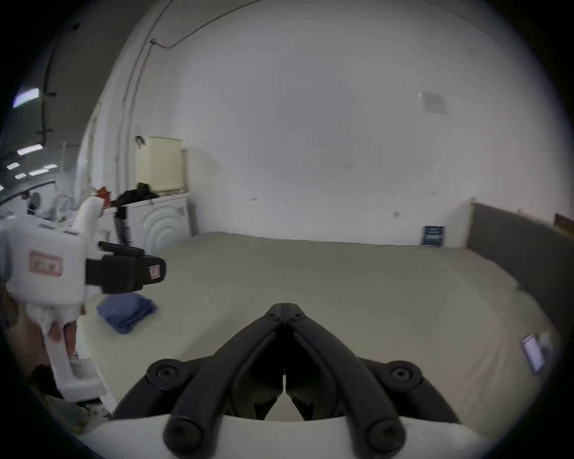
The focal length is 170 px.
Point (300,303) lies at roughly 48.3 centimeters from the camera.
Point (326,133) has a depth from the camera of 93.5 centimeters.
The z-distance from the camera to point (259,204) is 119.3 centimeters.
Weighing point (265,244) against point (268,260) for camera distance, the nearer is point (268,260).
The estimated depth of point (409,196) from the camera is 87.0 centimeters.
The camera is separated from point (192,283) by 57.9 centimeters.
